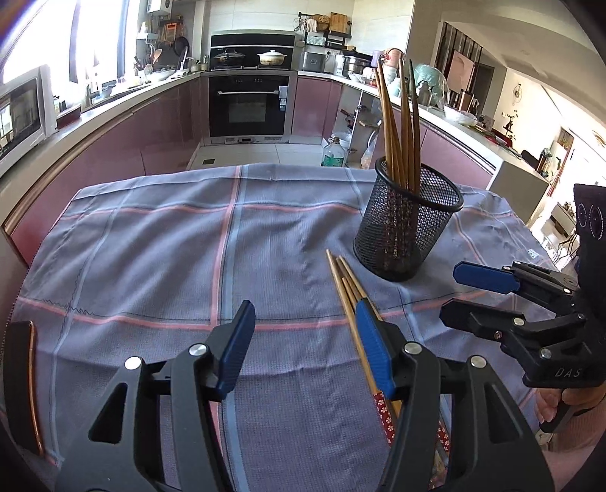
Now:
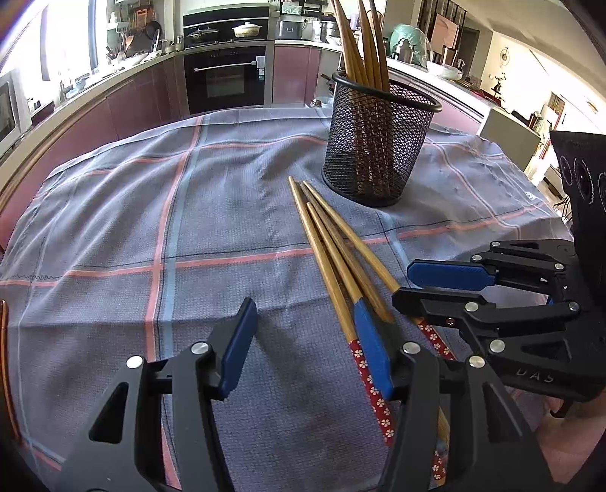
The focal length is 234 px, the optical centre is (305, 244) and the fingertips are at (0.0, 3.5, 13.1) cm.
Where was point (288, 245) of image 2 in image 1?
[327, 316]
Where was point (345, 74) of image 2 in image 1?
[385, 167]
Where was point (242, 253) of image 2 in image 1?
[291, 321]
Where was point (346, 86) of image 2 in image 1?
[385, 182]
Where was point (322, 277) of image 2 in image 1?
[354, 343]
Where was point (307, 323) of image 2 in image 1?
[341, 379]
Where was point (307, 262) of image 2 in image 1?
[342, 331]
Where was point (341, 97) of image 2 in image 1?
[379, 190]
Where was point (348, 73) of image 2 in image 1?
[387, 165]
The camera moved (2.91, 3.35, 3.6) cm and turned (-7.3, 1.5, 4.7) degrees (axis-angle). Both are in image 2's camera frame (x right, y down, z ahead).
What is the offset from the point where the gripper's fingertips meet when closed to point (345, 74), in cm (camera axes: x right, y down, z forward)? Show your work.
Same point in image 1: (385, 167)
Lens distortion: too large to triangulate
Depth ≈ 16.0 cm
Right of the camera ≈ 3.5 cm
Down from the camera ≈ -14.7 cm
Offset = (right, down, depth) − fingertips = (3.5, -14.7, 16.0) − (0.0, 3.5, 13.1) = (3.5, -18.2, 2.9) cm
Between the fingers? no
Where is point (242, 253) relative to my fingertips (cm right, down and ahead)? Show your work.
Same point in image 1: (291, 321)
Lens distortion: small
Without the rotation = (291, 321) rotated by (7.3, -1.5, -4.7) degrees = (290, 290)
Shift in x = 290 − 242 = 48 px
Pixels from centre = 290 − 305 = -15 px
Depth = (focal length × move right − pixels from centre × move ahead) / shift = (234 × 2.91 − (-15) × 3.6) / 48 = (680.94 − (-54)) / 48 = 734.94 / 48 = 15.3 cm
Right of the camera = (x − centre x) × depth / focal length = (242 − 305) × 15.3 / 234 = -4.1 cm
Down from the camera = (y − centre y) × depth / focal length = (253 − 244) × 15.3 / 234 = 0.6 cm
Offset = (right, down, depth) − fingertips = (-4.1, 0.6, 15.3) − (0.0, 3.5, 13.1) = (-4.1, -2.9, 2.2) cm
Between the fingers? no
